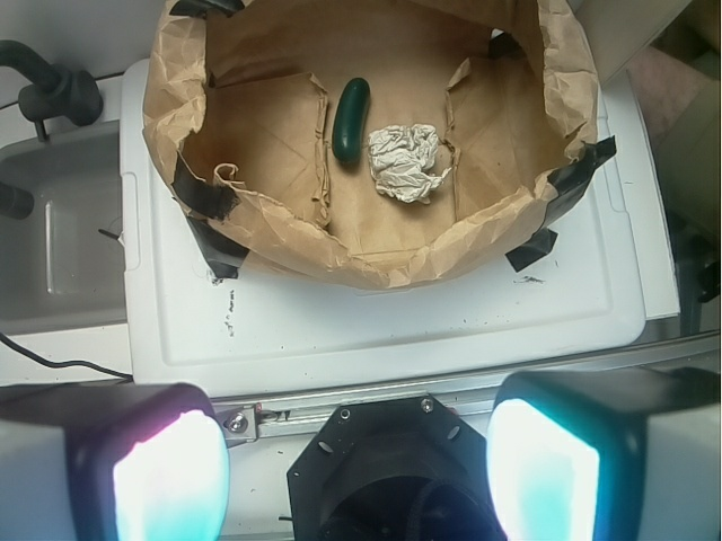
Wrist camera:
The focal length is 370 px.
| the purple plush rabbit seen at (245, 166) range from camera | not in view |
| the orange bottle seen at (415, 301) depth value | orange bottle not found |
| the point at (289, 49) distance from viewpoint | 0.295 m |
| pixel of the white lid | (394, 326) |
